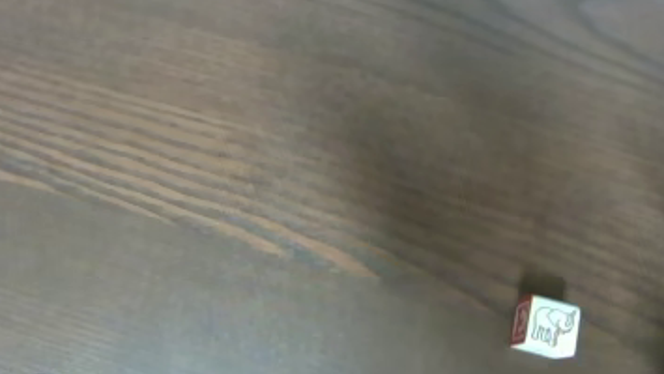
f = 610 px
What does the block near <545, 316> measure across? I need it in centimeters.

3.6 cm

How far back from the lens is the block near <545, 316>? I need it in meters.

0.362 m

